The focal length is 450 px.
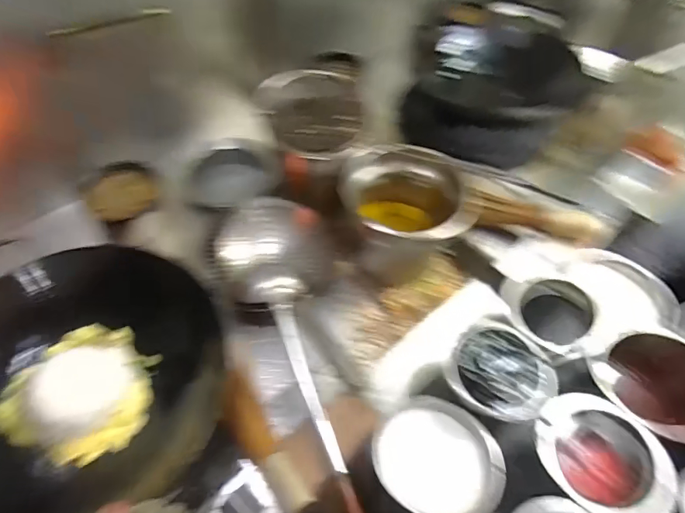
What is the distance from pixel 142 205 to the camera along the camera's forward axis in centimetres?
100.1

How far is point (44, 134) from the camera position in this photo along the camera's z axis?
4.402 ft

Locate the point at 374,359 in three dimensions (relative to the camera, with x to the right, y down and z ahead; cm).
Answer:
(5.9, 19.7, 86.4)

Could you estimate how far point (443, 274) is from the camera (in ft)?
3.197

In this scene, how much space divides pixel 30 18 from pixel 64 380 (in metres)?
1.163

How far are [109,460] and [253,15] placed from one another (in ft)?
3.401

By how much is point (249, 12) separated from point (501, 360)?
991 mm

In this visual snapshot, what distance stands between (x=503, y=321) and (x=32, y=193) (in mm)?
1384

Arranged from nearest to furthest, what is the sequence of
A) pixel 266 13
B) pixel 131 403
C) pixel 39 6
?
pixel 131 403, pixel 266 13, pixel 39 6

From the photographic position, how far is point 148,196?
100.2 centimetres

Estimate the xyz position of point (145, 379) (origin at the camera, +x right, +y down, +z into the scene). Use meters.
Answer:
(-0.310, 0.193, 0.677)

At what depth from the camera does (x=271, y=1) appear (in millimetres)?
1088

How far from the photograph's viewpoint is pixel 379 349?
0.873 meters

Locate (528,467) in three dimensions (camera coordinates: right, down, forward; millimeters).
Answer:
(259, 297, 654)

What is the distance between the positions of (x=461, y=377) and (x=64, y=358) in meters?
0.618

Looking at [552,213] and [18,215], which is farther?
[18,215]

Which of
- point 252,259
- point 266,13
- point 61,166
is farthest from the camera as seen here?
point 61,166

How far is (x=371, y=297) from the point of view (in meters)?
0.942

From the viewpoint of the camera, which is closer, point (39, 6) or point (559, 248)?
point (559, 248)

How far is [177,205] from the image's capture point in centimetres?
102.1

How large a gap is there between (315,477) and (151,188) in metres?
0.716

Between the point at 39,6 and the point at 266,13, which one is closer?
the point at 266,13

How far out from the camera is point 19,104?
125.4cm
